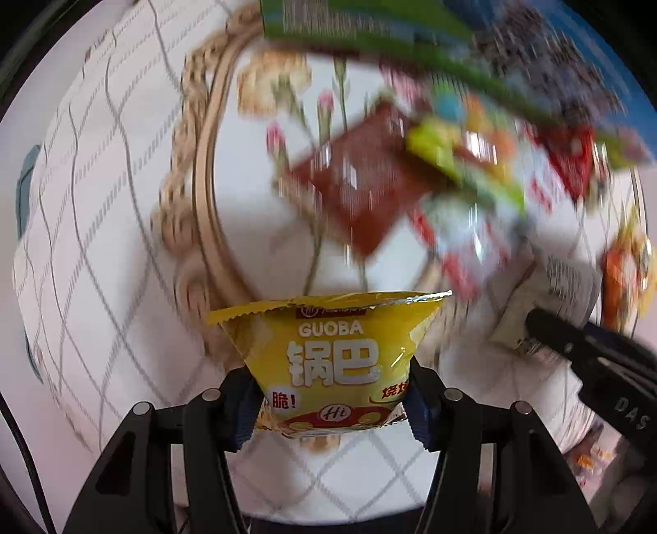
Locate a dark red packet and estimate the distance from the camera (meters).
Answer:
[361,177], 0.104 meters

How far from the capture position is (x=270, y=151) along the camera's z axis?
0.318 ft

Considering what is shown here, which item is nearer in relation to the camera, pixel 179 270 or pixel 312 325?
pixel 312 325

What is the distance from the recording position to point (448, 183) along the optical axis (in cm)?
10.8

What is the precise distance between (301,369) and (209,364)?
5.7 centimetres

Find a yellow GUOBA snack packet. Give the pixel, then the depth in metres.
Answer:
[333,357], 0.075 metres

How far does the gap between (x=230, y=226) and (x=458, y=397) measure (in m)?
0.109

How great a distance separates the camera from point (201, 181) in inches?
3.79

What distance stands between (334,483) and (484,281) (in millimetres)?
145

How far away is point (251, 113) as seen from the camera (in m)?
0.093

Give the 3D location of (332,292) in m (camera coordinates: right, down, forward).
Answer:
(0.001, 0.006, 0.108)

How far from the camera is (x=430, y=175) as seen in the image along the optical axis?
0.107m

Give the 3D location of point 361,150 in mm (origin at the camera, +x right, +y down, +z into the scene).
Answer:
(14, -57, 103)

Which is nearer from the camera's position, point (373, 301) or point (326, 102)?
point (373, 301)

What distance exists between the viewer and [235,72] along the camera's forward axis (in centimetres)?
8.6

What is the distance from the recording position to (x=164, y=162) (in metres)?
0.093

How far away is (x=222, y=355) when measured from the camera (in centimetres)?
10.3

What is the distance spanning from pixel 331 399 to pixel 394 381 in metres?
0.021

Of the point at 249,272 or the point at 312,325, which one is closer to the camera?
the point at 312,325

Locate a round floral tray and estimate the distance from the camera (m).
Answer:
(205, 197), 0.098 m
